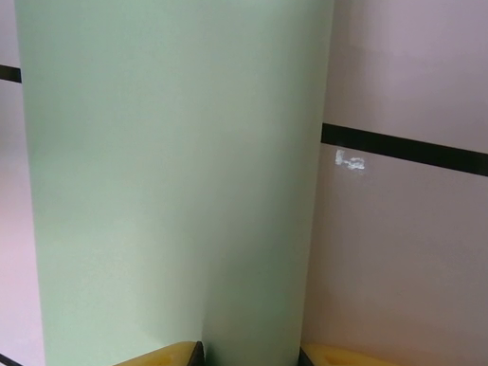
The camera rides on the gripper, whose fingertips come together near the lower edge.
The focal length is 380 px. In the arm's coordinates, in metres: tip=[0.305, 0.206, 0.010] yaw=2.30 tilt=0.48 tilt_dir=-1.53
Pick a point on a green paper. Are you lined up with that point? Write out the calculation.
Green paper: pixel (173, 100)
Where the gripper would land: (250, 359)
Offset right in the image ≈ -0.017 m
Offset up in the image ≈ 0.063 m
Image right, in the arm's axes = (cos(yaw), sin(yaw)) = (cos(2.30), sin(2.30)) = (-0.666, 0.746)
Image up, in the arm's axes = (-sin(yaw), cos(yaw)) = (-0.746, -0.666)
Move = offset right × image right + offset up × image up = -0.017 × (-0.666, 0.746) + 0.063 × (-0.746, -0.666) = (-0.036, -0.055) m
Target = tip + move = (0.305, 0.206) + (-0.036, -0.055) = (0.269, 0.151) m
Length of the move = √((-0.036)² + (-0.055)²) = 0.066 m
Lined up (within 0.02 m)? 0.066 ≥ 0.02, so no
